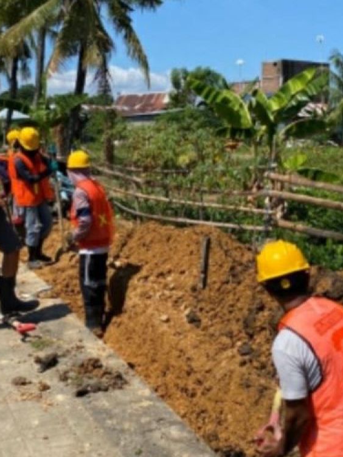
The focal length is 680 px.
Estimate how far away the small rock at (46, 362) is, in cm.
464.1
